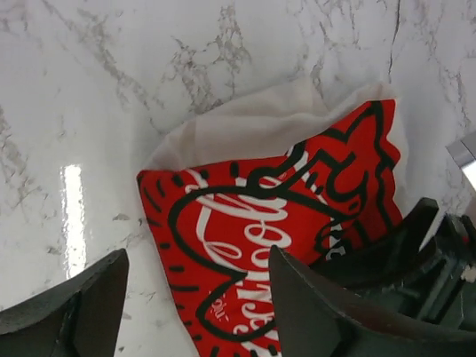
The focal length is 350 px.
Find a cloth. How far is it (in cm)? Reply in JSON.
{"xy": [269, 169], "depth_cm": 23.4}
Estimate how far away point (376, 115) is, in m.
0.272
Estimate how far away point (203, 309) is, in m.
0.294
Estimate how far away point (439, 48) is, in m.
0.315
